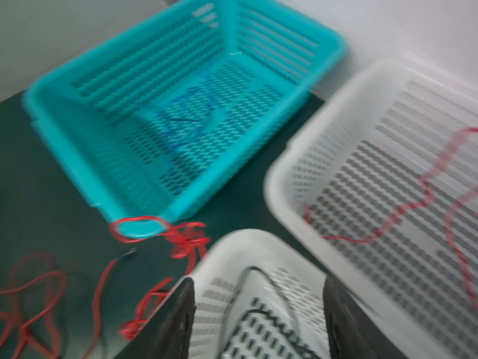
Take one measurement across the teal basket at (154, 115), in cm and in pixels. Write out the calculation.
Real span ≈ 35.4 cm
Edges: (70, 178), (304, 16)
Span in pixels = sqrt((304 - 70)^2 + (178 - 16)^2) = 285 px
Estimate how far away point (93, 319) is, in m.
0.23
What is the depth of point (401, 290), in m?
0.24
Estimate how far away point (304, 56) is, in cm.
32.7
